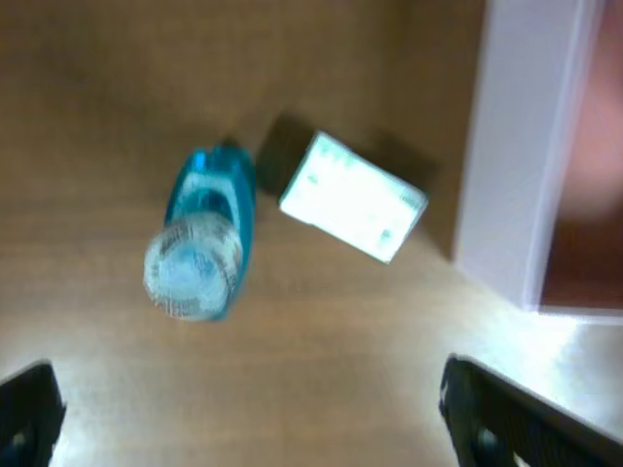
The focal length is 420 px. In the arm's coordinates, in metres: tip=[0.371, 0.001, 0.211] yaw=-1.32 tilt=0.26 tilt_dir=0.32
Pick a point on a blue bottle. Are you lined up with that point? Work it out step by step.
Blue bottle: at (201, 291)
Going straight down, the gripper lands at: (262, 221)
Error right in the picture ≈ -0.026 m
Error up in the picture ≈ -0.010 m
Picture right, in the arm's axes = (cos(yaw), sin(yaw)) = (cos(-1.32), sin(-1.32)) = (0.248, -0.969)
Picture up, in the arm's axes = (-sin(yaw), cos(yaw)) = (0.969, 0.248)
Move = error right · picture right + error up · picture up = -0.026 · (0.248, -0.969) + (-0.010) · (0.969, 0.248) = (-0.016, 0.023) m
New position = tip + move = (0.371, 0.001) + (-0.016, 0.023) = (0.355, 0.024) m
Distance to move = √((-0.016)² + 0.023²) = 0.028 m
Lined up (within 0.02 m)? 0.028 ≥ 0.02, so no
